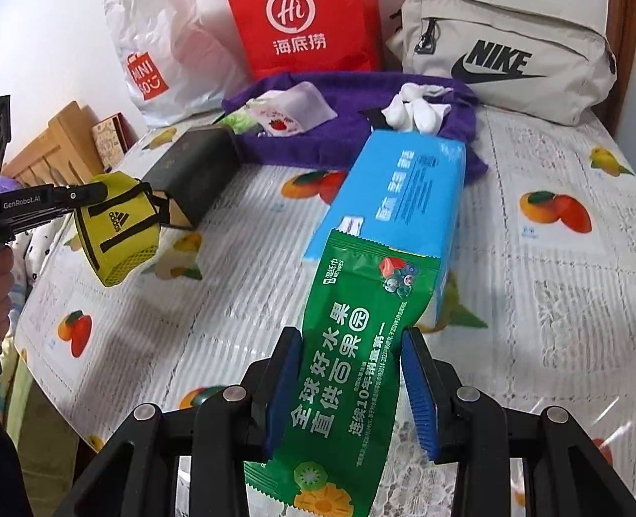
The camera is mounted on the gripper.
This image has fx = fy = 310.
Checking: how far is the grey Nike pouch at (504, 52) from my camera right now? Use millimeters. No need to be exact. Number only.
296
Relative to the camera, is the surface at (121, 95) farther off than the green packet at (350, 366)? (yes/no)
yes
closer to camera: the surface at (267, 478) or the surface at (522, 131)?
surface at (267, 478)
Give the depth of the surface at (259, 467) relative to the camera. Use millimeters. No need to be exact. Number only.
94
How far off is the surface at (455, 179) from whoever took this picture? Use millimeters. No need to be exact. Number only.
207
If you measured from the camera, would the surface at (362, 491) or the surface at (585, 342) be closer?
surface at (362, 491)
